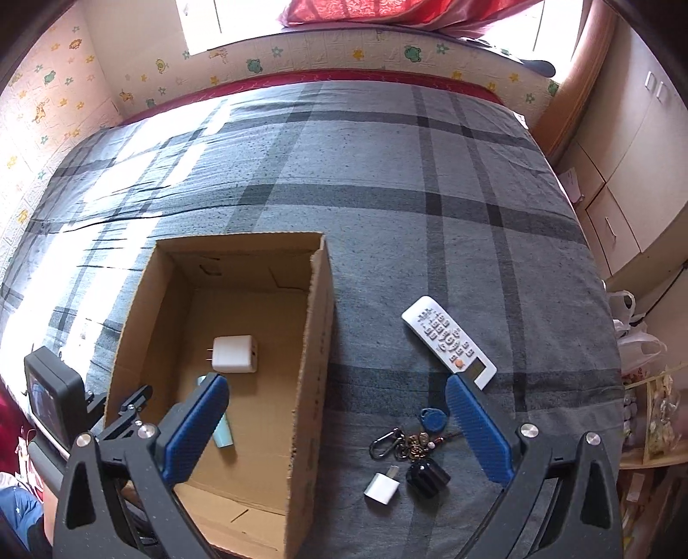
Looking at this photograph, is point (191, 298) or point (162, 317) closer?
point (162, 317)

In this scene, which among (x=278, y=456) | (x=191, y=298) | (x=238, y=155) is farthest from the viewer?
(x=238, y=155)

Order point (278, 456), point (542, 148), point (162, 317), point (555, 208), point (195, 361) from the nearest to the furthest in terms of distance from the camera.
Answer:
point (278, 456) → point (162, 317) → point (195, 361) → point (555, 208) → point (542, 148)

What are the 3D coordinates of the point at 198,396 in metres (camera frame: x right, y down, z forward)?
(-0.058, 0.040, 0.092)

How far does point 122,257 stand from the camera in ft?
1.32

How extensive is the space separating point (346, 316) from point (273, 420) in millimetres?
153

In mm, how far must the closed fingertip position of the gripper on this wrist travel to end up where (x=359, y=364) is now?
176

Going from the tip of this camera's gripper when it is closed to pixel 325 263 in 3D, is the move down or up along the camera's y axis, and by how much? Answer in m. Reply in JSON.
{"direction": "up", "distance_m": 0.069}

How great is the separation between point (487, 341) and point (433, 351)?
8.1 centimetres

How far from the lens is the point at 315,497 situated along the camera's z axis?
23.1 centimetres

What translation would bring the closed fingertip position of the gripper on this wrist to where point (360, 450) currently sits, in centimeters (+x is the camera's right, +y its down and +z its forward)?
(2.2, 13.0, 12.7)

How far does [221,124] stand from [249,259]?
580mm

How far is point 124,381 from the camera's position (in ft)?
0.68

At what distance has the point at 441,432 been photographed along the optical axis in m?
0.26

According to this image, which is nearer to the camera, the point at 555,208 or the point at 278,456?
the point at 278,456

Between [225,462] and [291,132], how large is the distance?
0.64 meters

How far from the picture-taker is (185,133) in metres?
0.58

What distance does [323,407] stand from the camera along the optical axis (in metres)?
0.27

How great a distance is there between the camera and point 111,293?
367mm

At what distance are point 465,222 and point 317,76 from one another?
35.29 inches

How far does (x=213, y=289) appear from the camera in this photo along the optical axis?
35.4 cm

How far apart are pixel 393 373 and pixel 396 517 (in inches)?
6.85

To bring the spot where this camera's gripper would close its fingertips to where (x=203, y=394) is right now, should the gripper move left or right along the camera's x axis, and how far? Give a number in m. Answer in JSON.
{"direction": "left", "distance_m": 0.058}

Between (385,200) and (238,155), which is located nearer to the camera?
(385,200)

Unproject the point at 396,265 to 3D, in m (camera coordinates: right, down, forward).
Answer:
(0.078, -0.045, 0.354)

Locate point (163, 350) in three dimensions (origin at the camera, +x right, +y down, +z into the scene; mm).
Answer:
(-225, 66, 281)

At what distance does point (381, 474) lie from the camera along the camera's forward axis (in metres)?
0.23
